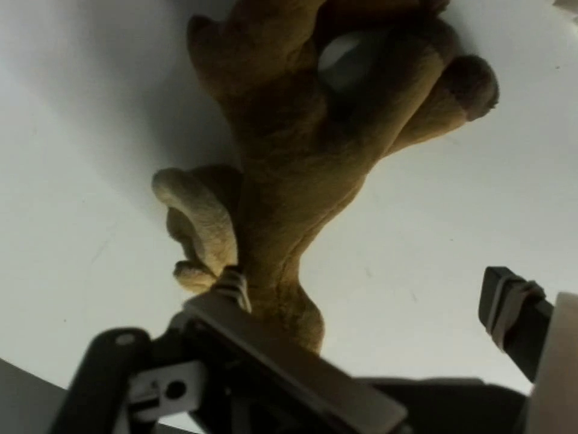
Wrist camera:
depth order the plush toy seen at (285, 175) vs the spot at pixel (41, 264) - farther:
The spot at pixel (41, 264).
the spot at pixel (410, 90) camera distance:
0.19 metres.
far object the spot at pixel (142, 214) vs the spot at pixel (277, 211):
The spot at pixel (142, 214).
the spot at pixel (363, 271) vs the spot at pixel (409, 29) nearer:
The spot at pixel (409, 29).
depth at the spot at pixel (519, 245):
0.25 metres.
